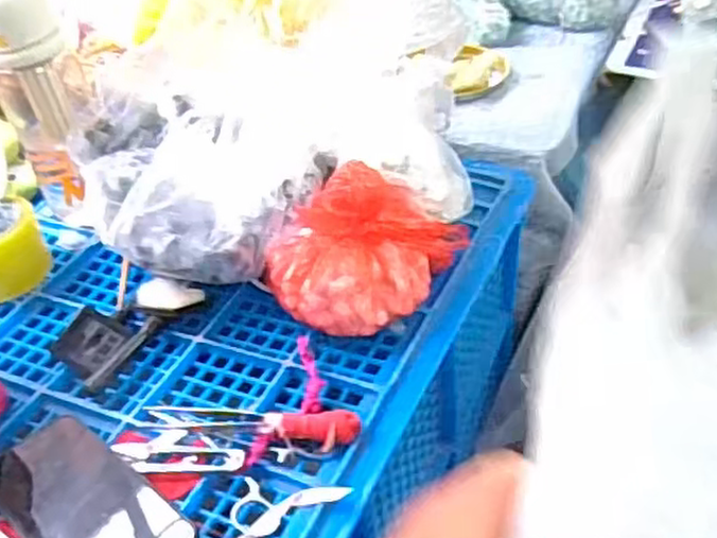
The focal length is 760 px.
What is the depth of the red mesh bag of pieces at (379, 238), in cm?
62.4
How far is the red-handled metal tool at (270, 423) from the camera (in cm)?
54.8
